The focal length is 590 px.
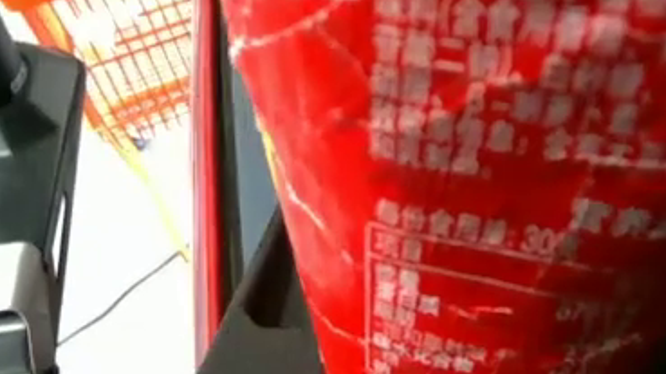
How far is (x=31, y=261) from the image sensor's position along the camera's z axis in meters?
0.384

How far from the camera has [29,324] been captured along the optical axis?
363mm

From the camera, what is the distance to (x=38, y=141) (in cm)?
44.8

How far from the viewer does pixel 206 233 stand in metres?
0.216

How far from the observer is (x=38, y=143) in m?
0.448

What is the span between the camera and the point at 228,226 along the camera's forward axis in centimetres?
21.9

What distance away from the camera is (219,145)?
0.243 metres
